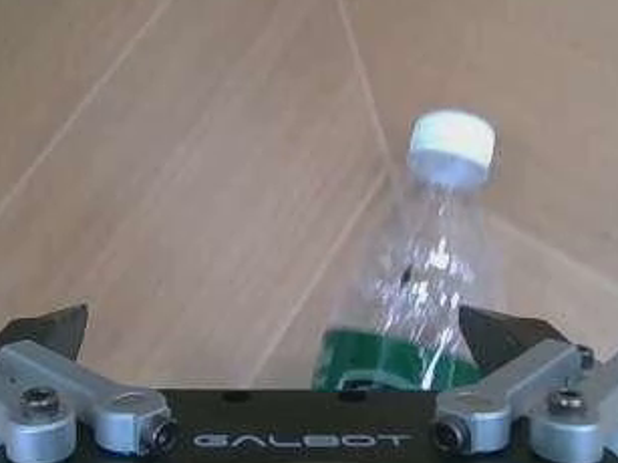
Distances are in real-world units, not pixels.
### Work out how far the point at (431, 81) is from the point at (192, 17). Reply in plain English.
Going straight from the point at (431, 81) to the point at (192, 17) covers 4.8 inches.

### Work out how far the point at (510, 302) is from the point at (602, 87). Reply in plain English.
Going straight from the point at (510, 302) to the point at (602, 87) covers 4.3 inches.

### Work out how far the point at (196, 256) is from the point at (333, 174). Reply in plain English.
Going straight from the point at (196, 256) to the point at (333, 174) covers 2.8 inches.

